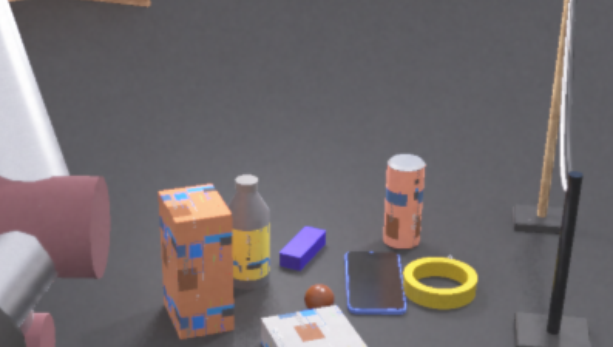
How far is the bottle located at (250, 235) from where the picture was taken (m)?
=> 1.48
How far is the spot at (99, 80) from where the picture was taken (m)?
=> 2.26
How far is the phone located at (374, 282) from where the picture was taken (m)?
=> 1.52
How far is the spot at (51, 232) from where the picture was taken (m)?
=> 0.65
How far is the spot at (315, 344) from where the picture was taken (m)?
=> 1.33
How far is the spot at (409, 329) from where the picture was taken (m)?
=> 1.43
